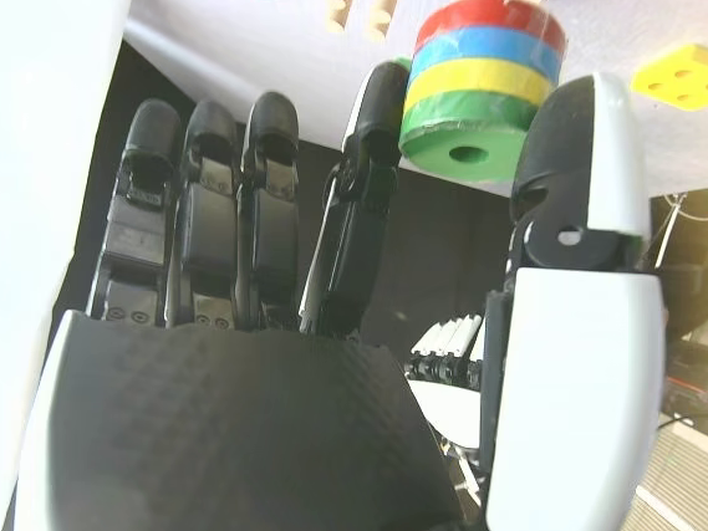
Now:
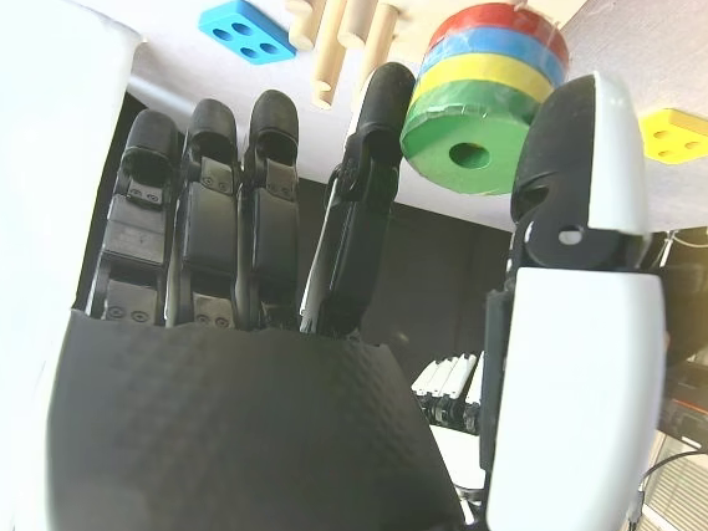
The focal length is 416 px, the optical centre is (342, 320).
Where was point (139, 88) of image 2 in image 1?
[138, 36]
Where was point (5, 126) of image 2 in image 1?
[0, 63]
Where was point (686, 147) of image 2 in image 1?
[707, 88]
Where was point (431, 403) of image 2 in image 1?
[434, 362]
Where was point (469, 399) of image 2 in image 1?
[473, 357]
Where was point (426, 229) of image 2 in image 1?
[429, 195]
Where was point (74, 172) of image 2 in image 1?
[72, 114]
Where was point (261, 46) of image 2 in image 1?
out of view
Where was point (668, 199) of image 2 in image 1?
[681, 155]
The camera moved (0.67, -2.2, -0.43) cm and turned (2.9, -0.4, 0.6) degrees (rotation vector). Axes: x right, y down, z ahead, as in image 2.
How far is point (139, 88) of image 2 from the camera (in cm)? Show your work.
Same point in image 1: (138, 36)
Lens distortion: too large to triangulate
Depth ≈ 43.7 cm
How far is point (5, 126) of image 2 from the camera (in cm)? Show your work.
Same point in image 1: (0, 63)
Lens distortion: too large to triangulate
Depth ≈ 30.0 cm
